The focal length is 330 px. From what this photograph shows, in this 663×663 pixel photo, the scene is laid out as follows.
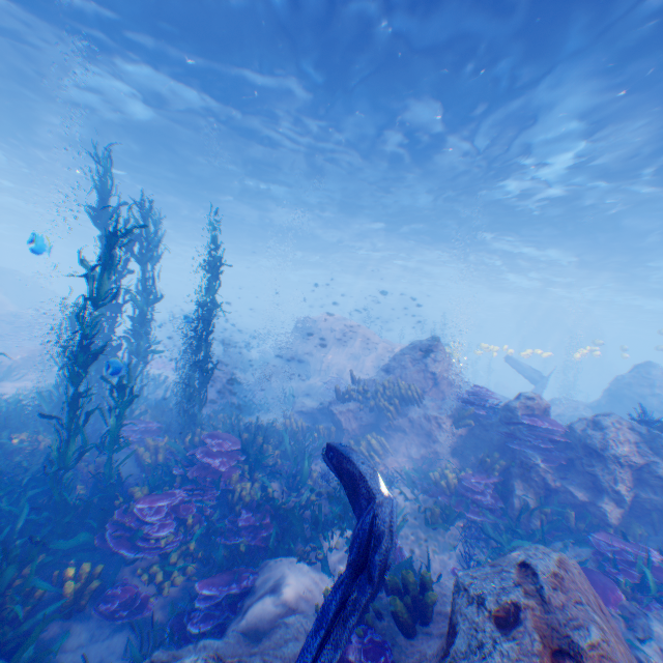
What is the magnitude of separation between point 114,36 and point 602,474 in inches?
709

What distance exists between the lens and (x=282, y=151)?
1597 cm

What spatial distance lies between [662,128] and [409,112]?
8.50 meters

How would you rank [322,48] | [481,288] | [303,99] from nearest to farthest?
[322,48] < [303,99] < [481,288]

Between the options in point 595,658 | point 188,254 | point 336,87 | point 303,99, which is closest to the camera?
point 595,658

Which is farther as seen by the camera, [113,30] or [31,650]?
[113,30]

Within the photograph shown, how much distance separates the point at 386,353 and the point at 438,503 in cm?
1248

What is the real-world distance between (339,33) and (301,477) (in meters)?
12.0

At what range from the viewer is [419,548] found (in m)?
7.22

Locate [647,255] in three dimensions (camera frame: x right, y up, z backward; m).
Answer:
(22.21, 5.34, -23.27)

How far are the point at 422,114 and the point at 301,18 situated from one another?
5.20 metres

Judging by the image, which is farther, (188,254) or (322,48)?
(188,254)

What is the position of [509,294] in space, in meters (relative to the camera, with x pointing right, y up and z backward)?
(23.98, 4.96, -44.75)

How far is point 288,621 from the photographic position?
462 cm

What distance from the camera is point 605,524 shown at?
688 cm

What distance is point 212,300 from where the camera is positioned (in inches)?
379

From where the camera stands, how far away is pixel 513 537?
720 cm

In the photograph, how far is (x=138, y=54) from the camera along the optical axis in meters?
11.0

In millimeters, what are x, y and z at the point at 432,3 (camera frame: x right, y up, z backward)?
(2483, 8059, -8148)

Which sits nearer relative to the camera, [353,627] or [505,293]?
[353,627]

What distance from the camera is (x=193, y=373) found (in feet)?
31.8

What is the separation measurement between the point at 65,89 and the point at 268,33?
979 cm

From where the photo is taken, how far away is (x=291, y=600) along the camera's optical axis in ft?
17.2
